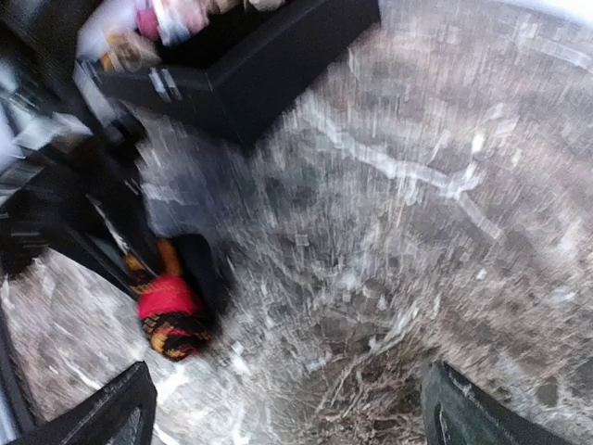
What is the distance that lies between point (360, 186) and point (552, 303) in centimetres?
14.4

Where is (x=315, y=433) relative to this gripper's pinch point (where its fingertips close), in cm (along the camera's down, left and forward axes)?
(5.8, -1.4, 4.7)

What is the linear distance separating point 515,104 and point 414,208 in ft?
0.47

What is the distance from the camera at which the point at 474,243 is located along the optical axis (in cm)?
16.5

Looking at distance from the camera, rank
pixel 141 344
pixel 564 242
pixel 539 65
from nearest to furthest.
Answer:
pixel 564 242 < pixel 141 344 < pixel 539 65

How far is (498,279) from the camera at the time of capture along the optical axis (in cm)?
15.1

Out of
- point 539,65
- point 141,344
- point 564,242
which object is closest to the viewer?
point 564,242

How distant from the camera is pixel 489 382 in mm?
126

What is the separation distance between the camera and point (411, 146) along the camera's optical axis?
0.699 ft

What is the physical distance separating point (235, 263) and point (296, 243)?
0.141ft

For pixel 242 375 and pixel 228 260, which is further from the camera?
pixel 228 260

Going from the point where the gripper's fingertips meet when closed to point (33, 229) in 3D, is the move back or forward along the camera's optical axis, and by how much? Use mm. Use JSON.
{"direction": "back", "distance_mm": 17}

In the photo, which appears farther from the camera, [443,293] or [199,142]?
[199,142]

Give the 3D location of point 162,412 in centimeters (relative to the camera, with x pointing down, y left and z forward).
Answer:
(12.0, 7.9, 16.6)

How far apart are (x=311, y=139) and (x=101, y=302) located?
21.7cm

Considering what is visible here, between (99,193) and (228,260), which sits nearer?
(99,193)

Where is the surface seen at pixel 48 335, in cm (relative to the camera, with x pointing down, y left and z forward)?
(10.4, 22.3, 22.5)

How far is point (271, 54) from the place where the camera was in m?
0.22

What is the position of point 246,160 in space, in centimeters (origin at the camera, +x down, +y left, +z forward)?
(-5.0, 3.3, 25.1)

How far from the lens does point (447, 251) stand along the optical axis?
0.552 ft

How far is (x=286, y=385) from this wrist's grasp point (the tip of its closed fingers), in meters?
0.07

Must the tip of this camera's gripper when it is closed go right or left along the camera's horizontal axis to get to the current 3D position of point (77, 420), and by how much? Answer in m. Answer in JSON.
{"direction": "left", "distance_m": 0.051}

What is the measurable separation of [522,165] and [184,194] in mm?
262

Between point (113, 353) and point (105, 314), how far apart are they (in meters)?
0.04

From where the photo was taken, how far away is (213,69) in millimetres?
198

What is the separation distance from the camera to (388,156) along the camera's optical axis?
214 mm

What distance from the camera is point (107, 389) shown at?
2.77 inches
